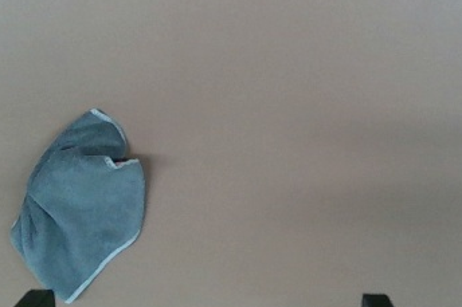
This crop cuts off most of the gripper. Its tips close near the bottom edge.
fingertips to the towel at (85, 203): 440 millimetres
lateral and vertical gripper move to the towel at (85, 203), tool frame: left by 164 millimetres, down by 84 millimetres
